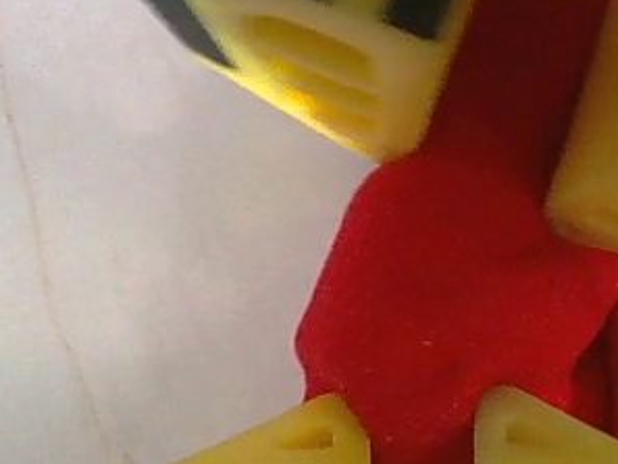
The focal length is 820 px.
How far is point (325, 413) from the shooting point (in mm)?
86

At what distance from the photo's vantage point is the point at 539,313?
0.087 meters

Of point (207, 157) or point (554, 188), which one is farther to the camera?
point (207, 157)

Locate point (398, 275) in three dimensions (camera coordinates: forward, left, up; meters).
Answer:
(0.085, -0.009, -0.004)

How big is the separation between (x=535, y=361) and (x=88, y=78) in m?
0.074

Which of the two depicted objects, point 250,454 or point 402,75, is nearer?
point 402,75

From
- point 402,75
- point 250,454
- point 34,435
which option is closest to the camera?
point 402,75

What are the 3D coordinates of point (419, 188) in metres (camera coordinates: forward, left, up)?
(0.086, -0.012, 0.005)

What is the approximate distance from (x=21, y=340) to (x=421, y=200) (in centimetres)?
5.8

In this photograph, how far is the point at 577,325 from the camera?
0.089 metres

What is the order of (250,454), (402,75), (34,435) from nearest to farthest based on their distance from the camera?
(402,75) < (250,454) < (34,435)

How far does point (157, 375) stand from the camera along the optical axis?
114mm

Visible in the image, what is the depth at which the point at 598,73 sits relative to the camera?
85 millimetres

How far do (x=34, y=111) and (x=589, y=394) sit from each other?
0.084 metres

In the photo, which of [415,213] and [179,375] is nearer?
[415,213]

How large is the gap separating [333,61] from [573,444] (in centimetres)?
4.4

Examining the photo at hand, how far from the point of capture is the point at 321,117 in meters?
0.083

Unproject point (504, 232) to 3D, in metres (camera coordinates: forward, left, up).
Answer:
(0.087, -0.021, 0.000)

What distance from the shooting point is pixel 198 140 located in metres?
0.120

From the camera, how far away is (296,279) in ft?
0.386

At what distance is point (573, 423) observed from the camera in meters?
0.082

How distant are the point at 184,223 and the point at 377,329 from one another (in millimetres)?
43
